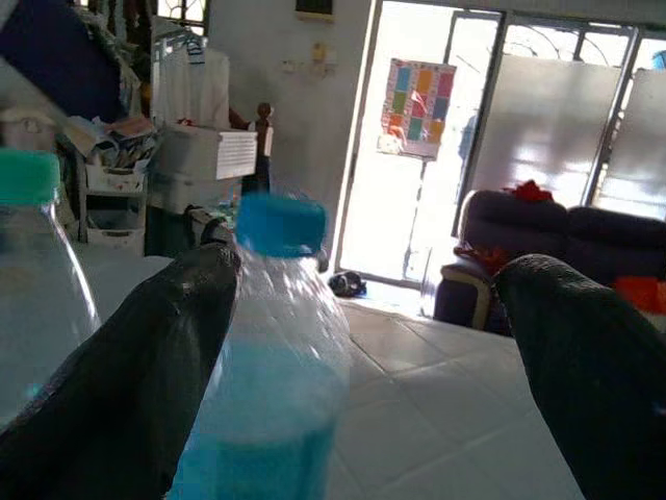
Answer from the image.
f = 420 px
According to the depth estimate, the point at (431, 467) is 12.9 in from the camera.
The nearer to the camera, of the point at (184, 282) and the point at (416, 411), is the point at (184, 282).
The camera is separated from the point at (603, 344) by 2.6 in.
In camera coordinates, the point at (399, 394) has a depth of 16.6 in.
